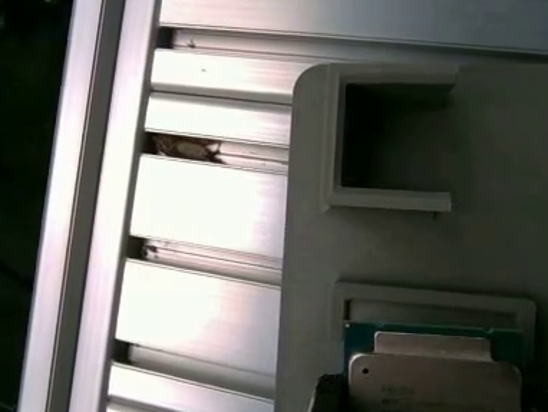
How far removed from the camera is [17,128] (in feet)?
3.520

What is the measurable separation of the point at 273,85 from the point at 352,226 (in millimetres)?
55

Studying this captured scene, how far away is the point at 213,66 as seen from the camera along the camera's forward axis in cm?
19.6

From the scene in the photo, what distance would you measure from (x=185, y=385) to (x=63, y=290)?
2.18 inches

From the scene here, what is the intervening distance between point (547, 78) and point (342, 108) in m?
0.065

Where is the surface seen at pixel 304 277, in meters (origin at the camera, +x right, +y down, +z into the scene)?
(0.009, 0.023, 0.184)

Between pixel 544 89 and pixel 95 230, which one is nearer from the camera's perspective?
pixel 544 89

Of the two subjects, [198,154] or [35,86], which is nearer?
[198,154]

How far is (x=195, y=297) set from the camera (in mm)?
198

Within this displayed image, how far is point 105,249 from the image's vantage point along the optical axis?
200mm

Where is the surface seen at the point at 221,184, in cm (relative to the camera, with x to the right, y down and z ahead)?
(-1.8, -0.8, 19.7)

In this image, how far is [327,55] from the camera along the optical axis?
19.3 cm

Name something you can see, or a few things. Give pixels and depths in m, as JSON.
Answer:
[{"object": "cpu", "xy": [435, 409], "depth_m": 0.119}]

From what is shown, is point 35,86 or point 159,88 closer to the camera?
point 159,88

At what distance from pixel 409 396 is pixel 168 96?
12.9cm

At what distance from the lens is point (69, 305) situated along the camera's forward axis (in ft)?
0.663

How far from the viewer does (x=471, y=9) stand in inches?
7.28

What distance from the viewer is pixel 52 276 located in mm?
200
